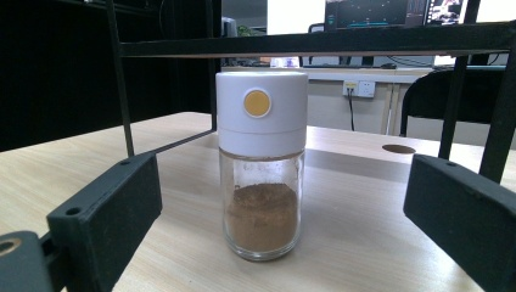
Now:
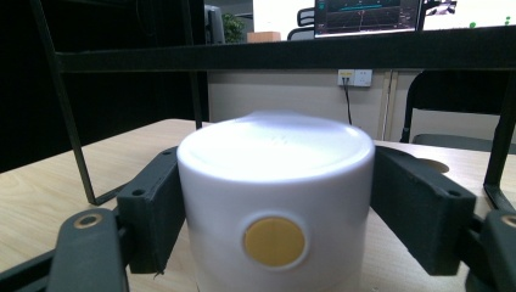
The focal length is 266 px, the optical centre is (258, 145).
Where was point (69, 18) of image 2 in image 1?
[101, 24]
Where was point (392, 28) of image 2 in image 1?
hidden
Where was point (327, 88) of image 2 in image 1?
[333, 97]
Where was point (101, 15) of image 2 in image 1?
[128, 22]
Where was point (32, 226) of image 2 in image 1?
[89, 169]
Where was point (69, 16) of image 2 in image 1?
[101, 22]
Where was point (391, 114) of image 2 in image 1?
[392, 125]
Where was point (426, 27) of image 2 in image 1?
hidden
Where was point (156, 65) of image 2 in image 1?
[192, 51]
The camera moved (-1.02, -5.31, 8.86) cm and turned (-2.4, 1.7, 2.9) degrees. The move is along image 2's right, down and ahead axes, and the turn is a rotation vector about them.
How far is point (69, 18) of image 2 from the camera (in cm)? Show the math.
Same point in image 1: (101, 24)
Lens distortion: small
With the camera's turn undone = (101, 24) rotated by (2.4, -1.7, -2.9) degrees = (80, 17)
Shift in x = 80 − 69 = 11 px
Pixels from centre = 80 − 258 = -178 px
Depth = (focal length × move right − pixels from centre × move ahead) / shift = (266 × (-1.02) − (-178) × 8.86) / 11 = (-271.32 − (-1577.08)) / 11 = 1305.76 / 11 = 118.7 cm
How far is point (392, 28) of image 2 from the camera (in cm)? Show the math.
Same point in image 1: hidden, so can't triangulate
Depth by eye ≈ 164.7 cm
